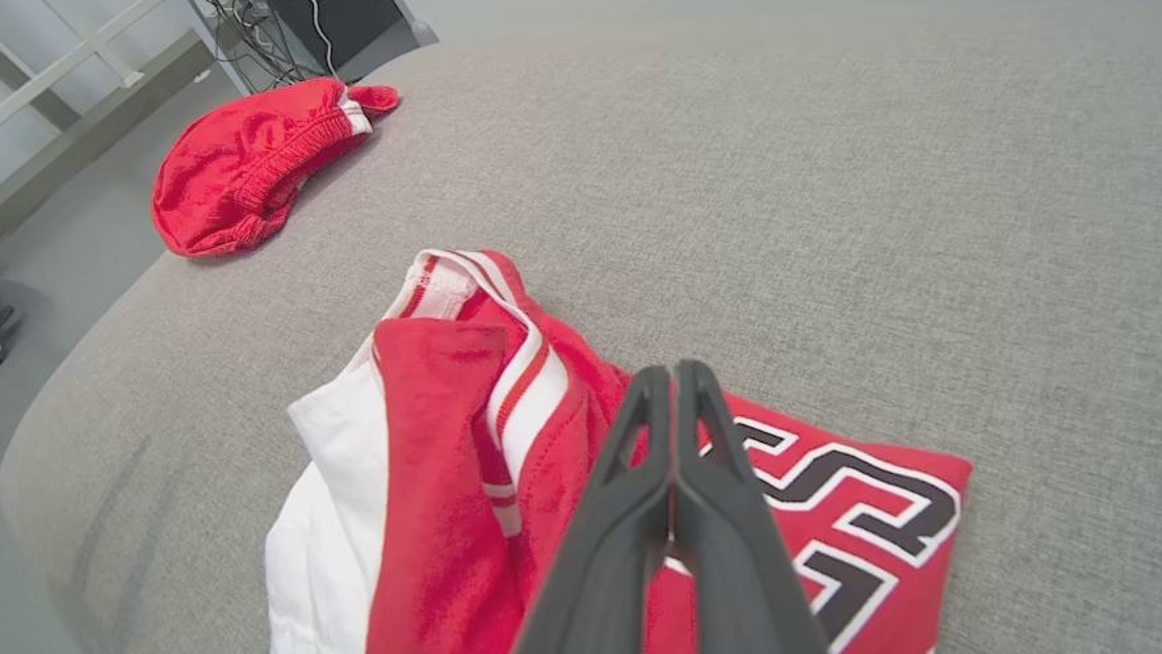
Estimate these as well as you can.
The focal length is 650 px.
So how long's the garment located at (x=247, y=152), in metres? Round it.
0.16 metres
